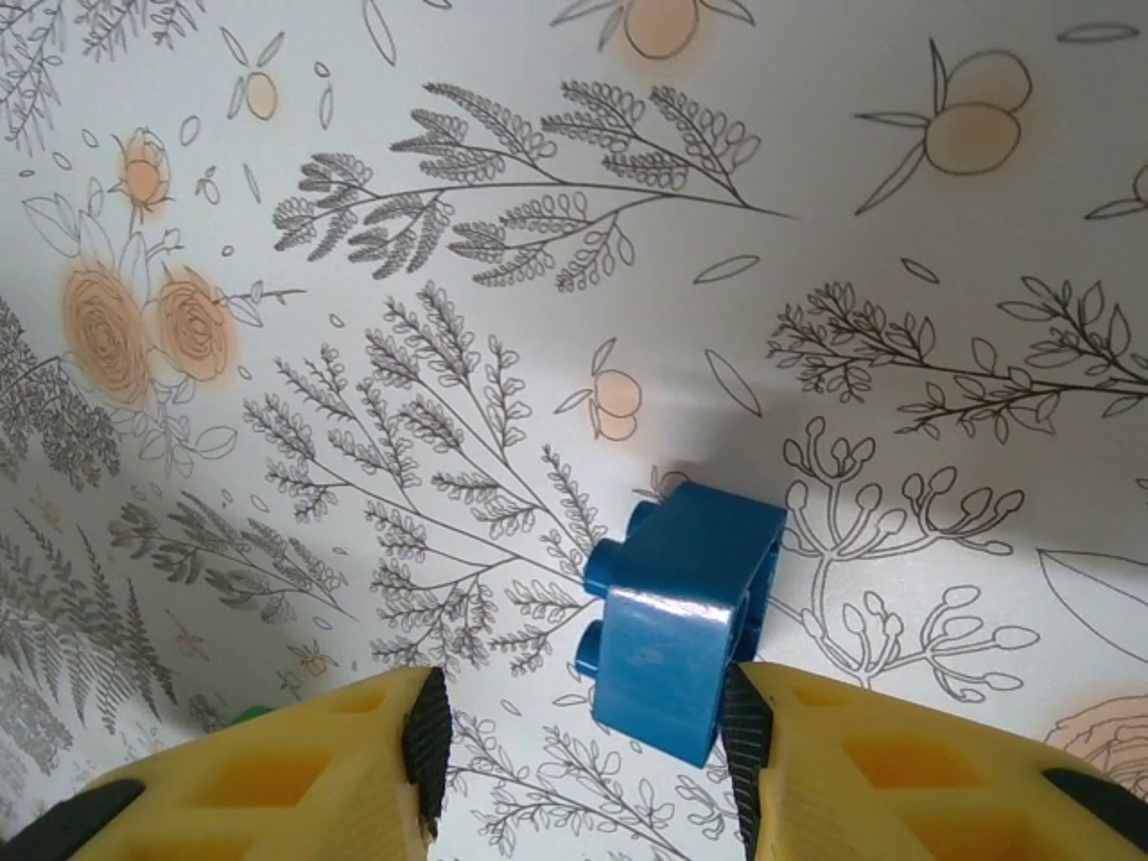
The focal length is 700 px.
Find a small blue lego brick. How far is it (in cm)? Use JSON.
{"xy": [684, 587], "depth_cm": 9.8}
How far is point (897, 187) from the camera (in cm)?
9.8
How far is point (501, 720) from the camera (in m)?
0.170
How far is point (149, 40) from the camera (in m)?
0.156
